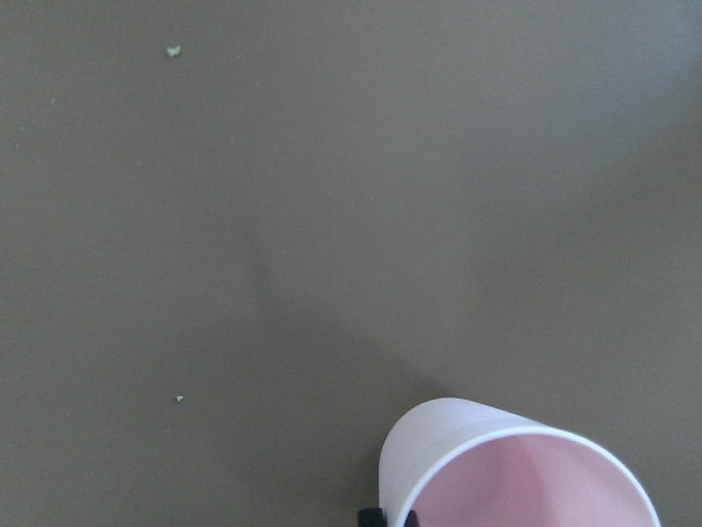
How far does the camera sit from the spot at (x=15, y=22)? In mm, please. It's roughly 230 millimetres from the lens.
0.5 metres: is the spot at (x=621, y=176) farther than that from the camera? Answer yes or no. No.
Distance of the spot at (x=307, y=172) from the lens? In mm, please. Looks like 231 millimetres.
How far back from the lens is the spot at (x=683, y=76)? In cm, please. 24.1 centimetres from the camera.
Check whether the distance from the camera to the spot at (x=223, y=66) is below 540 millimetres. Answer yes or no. Yes.
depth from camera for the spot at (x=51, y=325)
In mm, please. It's 223 millimetres away.
